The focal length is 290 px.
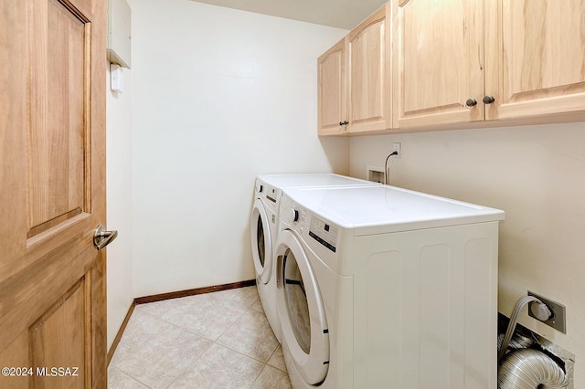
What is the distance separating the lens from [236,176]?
2410mm

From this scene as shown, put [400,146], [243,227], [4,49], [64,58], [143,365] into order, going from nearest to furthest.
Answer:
[4,49] < [64,58] < [143,365] < [400,146] < [243,227]

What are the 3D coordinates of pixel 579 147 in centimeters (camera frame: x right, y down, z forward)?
(104, -17, 104)

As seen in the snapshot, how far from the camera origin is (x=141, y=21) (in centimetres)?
208

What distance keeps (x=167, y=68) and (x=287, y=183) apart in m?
1.29

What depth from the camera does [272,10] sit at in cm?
230

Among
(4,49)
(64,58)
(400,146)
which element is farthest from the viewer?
(400,146)

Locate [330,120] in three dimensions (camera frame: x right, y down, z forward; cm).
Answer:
(31, -61, 237)

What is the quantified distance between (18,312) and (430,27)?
1.70 meters

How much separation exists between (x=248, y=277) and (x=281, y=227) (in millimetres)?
1233

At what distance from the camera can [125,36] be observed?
1.81m

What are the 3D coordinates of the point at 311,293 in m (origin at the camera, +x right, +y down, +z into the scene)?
(0.07, 0.35, 1.02)

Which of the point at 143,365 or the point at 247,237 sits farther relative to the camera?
the point at 247,237

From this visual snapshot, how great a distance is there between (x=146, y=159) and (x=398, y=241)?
6.38ft

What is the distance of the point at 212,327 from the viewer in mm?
1919

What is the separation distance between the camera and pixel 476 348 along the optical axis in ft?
3.53

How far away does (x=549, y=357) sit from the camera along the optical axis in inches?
45.3

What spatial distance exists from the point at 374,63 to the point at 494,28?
77 centimetres

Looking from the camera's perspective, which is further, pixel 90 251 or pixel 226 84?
pixel 226 84

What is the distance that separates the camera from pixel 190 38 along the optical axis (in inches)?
87.0

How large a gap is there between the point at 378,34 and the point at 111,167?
175 cm

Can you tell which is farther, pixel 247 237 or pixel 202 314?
pixel 247 237

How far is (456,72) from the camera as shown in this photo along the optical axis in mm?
1185
